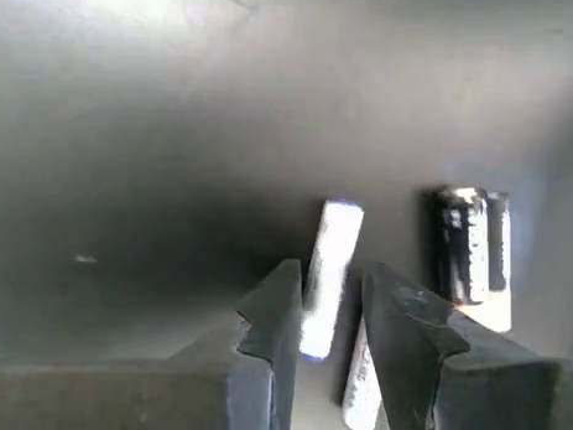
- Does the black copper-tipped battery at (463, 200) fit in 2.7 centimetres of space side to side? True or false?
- True
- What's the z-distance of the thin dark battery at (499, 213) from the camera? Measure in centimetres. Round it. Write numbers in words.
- Twelve centimetres
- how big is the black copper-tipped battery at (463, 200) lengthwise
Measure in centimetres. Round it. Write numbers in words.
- Three centimetres
